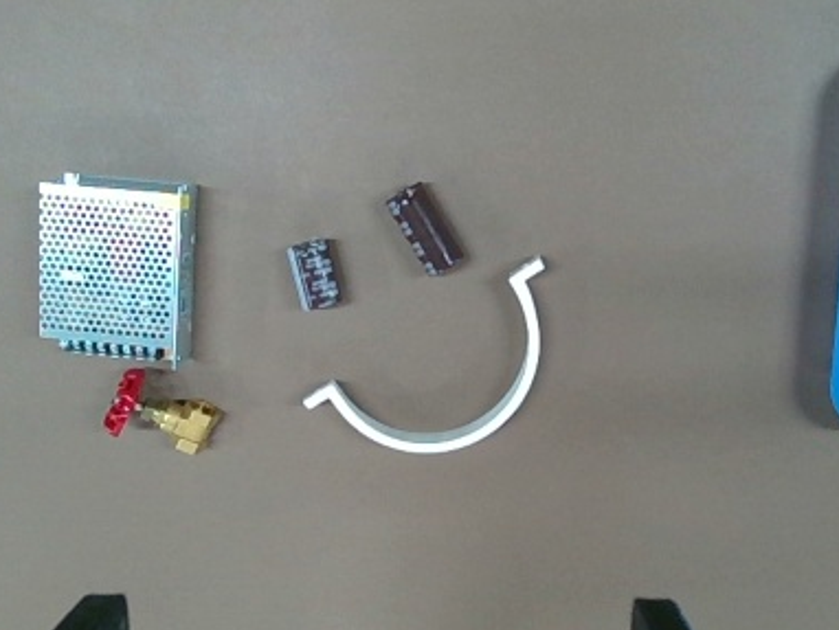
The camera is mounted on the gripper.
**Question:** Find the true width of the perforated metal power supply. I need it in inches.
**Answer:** about 4.2 inches

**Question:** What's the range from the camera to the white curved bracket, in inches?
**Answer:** about 24.4 inches

